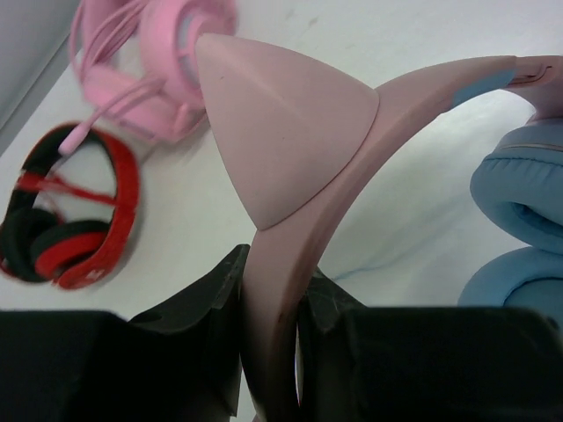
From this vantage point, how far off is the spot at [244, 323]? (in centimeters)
10.3 cm
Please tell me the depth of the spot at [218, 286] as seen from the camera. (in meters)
0.098 m
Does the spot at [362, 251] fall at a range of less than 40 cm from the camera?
yep
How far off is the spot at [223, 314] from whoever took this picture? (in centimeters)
8.9 cm
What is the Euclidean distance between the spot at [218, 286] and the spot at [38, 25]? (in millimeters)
532 mm
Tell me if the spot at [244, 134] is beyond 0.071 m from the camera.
yep
